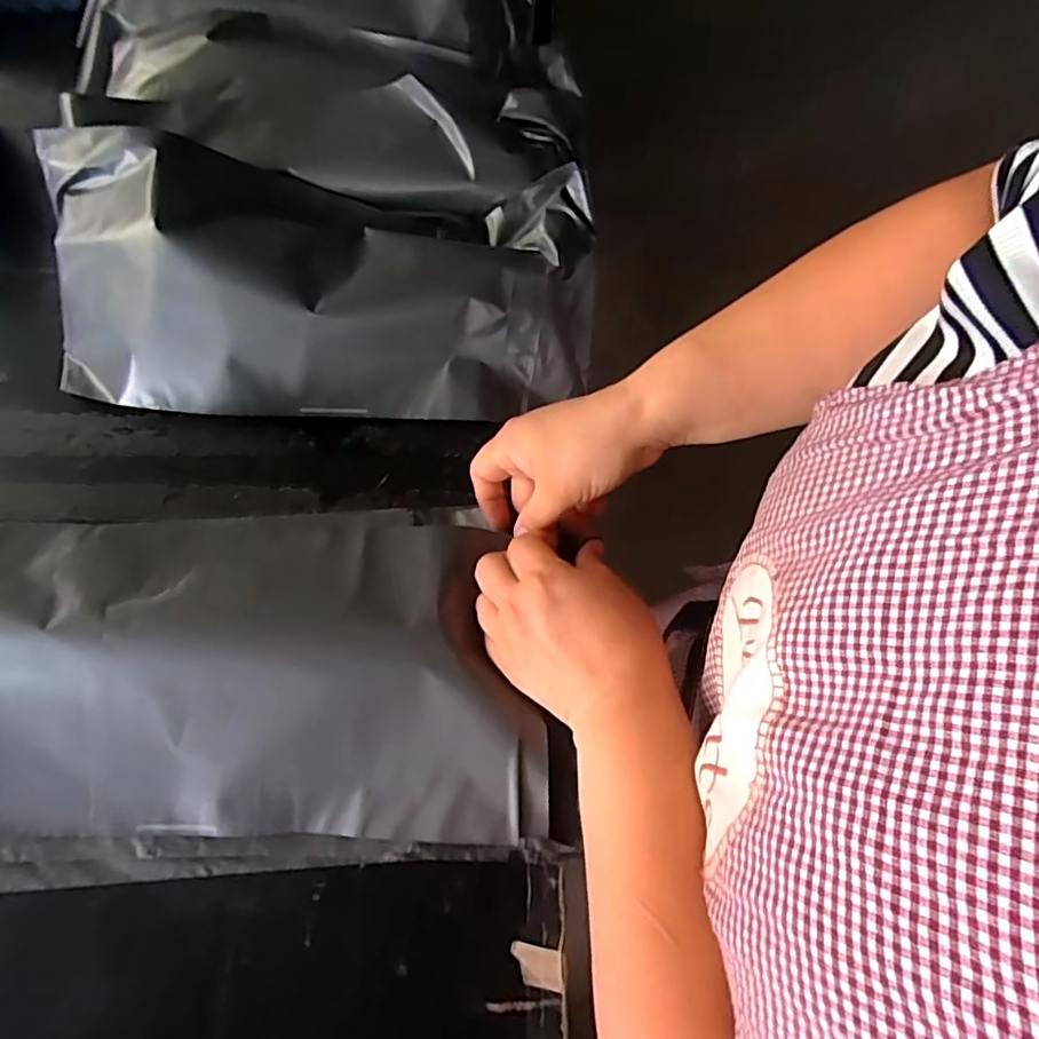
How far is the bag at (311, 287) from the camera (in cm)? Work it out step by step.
Edge pixels: (55, 263), (591, 308)
Real size ≈ 39.6 cm
Size in the image = √((591 − 55)² + (308 − 263)²) = 538 px
Focal length ≈ 630 px
Distance from the camera = focal length × real size / size in the image = 630 × 39.6 / 538 = 46.4 cm
